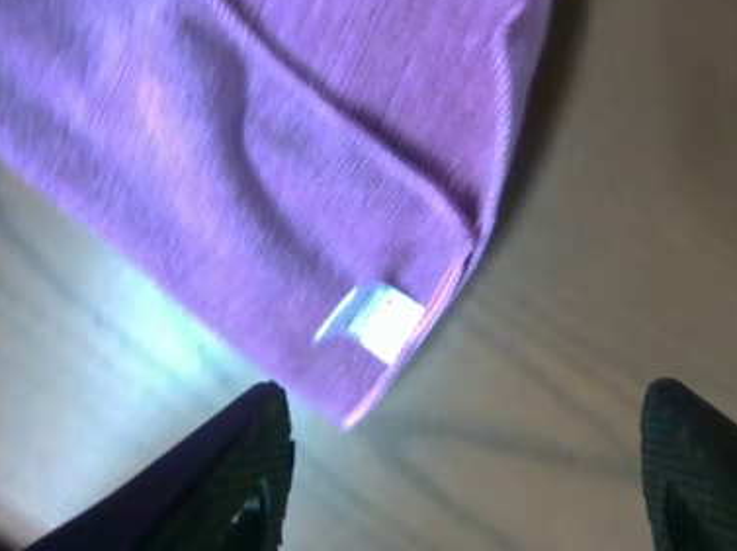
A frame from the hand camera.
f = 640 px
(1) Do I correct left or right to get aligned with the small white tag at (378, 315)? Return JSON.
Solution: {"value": "left"}
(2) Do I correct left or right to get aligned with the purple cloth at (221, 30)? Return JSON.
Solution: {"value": "left"}
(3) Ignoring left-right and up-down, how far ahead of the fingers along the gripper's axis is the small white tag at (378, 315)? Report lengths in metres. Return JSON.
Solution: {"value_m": 0.110}
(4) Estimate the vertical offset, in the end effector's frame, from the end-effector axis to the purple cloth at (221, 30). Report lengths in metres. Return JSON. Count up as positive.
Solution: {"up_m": 0.034}
